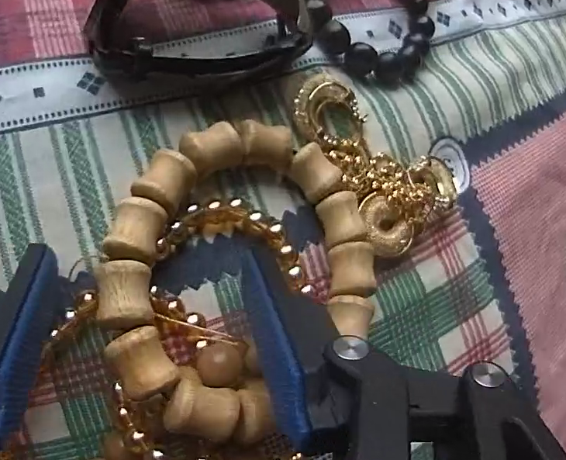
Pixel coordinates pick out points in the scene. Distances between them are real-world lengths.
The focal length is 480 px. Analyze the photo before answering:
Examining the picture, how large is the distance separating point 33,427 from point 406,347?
117 millimetres

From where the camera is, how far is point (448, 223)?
17.4cm

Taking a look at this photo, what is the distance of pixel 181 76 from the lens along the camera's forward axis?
146 mm

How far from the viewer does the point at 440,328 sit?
163 mm

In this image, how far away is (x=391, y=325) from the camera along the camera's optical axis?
156 mm

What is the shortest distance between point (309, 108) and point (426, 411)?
4.13 inches

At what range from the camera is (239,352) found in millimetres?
124

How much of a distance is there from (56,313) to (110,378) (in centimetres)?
2.3

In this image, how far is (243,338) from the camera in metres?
0.136

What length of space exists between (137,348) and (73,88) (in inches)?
3.18

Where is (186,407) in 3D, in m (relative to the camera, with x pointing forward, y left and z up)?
(0.105, 0.020, -0.042)

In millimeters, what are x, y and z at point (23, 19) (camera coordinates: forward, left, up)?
(127, 82, 67)

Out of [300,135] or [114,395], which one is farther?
[300,135]

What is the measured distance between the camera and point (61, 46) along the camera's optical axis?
131 mm

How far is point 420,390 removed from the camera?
0.087m

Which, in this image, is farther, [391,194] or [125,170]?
[391,194]

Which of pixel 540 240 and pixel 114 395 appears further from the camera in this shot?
pixel 540 240

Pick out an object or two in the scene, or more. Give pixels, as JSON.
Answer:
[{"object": "black bangle", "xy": [191, 71]}, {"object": "amber bead strand", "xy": [230, 219]}, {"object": "wooden barrel-bead bracelet", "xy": [339, 234]}]
